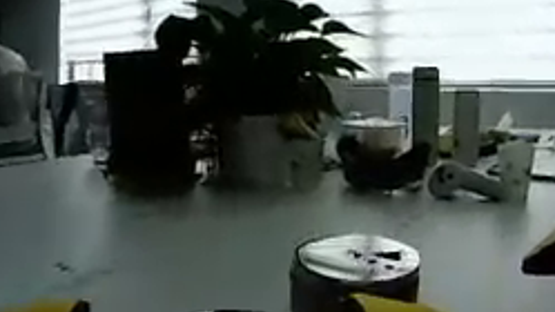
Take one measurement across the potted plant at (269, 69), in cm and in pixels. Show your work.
True size ≈ 32.8 cm
Opposite edges: (243, 12), (316, 172)
Size in the image = √((316 - 243)² + (172 - 12)²) = 176 px
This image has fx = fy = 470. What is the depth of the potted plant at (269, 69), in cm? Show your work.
Depth = focal length · true size / size in the image = 470 · 32.8 / 176 = 87.6 cm
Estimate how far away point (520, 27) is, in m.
1.908
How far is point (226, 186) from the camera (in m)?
0.843
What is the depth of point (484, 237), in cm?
49.3
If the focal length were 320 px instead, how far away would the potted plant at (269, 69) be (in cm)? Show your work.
Depth = focal length · true size / size in the image = 320 · 32.8 / 176 = 59.6 cm
